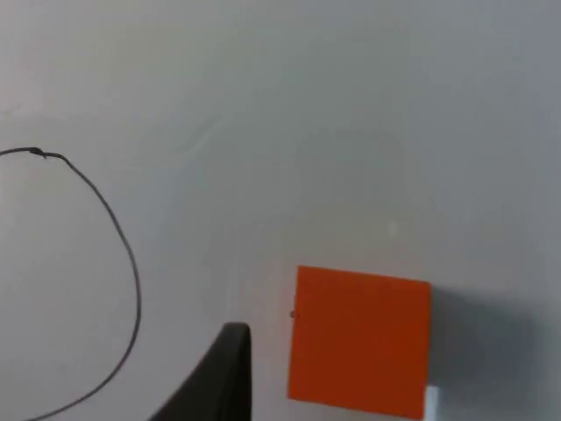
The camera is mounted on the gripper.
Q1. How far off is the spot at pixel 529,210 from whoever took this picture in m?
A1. 0.248

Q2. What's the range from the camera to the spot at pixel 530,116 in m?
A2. 0.256

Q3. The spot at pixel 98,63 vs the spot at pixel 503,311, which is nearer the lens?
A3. spot at pixel 503,311

